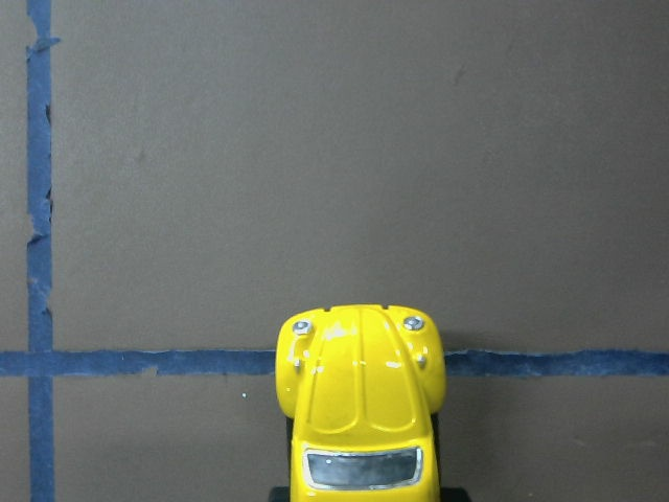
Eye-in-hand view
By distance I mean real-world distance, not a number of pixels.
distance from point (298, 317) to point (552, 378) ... 4.0 inches
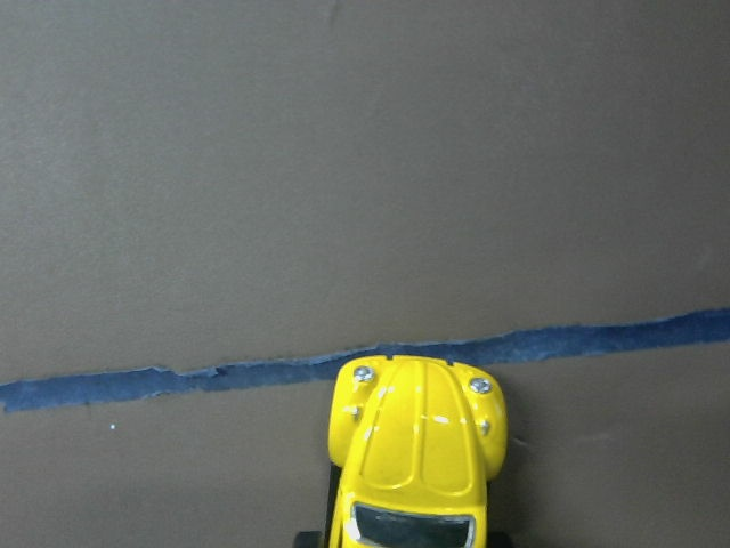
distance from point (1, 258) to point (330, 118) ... 4.3 inches
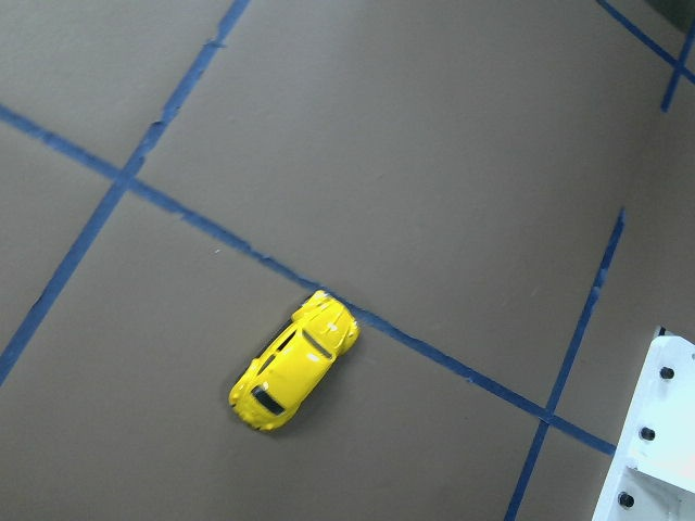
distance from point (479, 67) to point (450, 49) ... 1.2 inches
